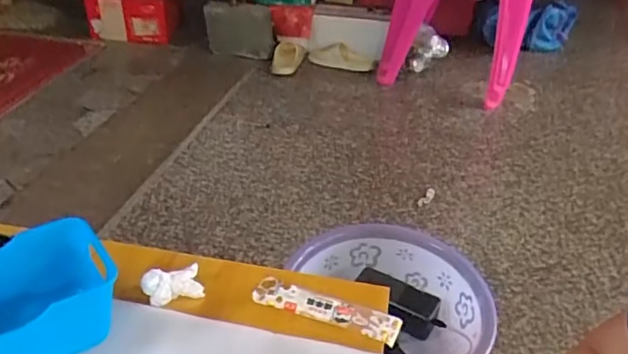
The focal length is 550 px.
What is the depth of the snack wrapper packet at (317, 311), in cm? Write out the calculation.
Endpoints: (255, 286), (399, 333)
Actual span ≈ 13.4 cm
Span in the image = √((399 − 255)² + (333 − 286)²) = 151 px
Distance from the camera = focal length × actual span / span in the image = 550 × 13.4 / 151 = 48.8 cm
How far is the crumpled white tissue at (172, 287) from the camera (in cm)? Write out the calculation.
Endpoints: (140, 285), (197, 273)
Actual span ≈ 5.3 cm
Span in the image = √((197 − 140)² + (285 − 273)²) = 58 px
Distance from the camera = focal length × actual span / span in the image = 550 × 5.3 / 58 = 50.3 cm
